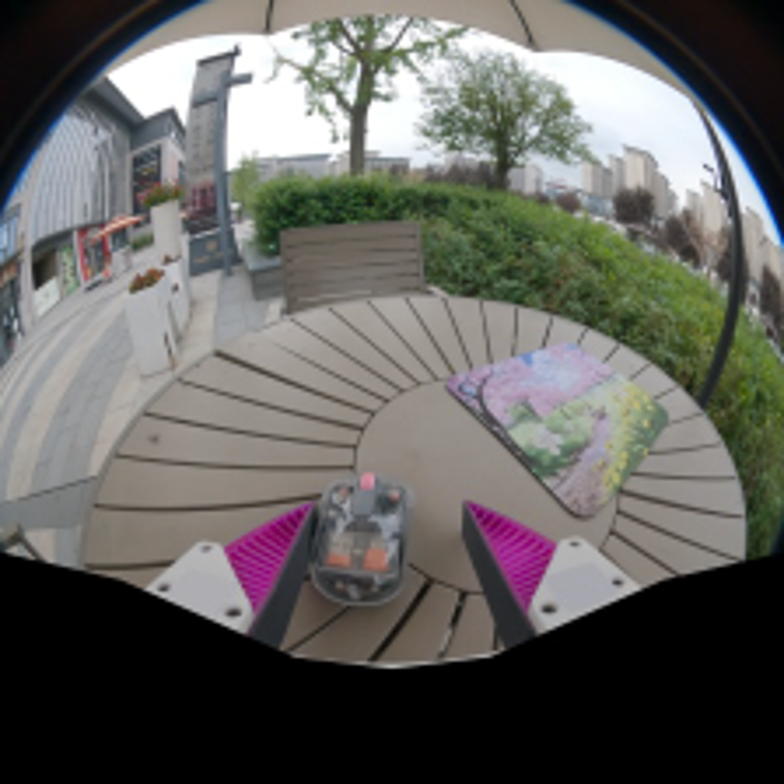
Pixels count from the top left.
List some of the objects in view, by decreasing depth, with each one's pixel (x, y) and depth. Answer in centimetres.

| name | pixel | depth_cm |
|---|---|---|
| green tree | [246, 176] | 365.7 |
| white flower planter | [166, 218] | 337.2 |
| white flower planter | [180, 292] | 237.0 |
| white flower planter | [148, 313] | 159.1 |
| brown slatted chair | [330, 264] | 94.6 |
| floral mouse pad | [575, 421] | 28.9 |

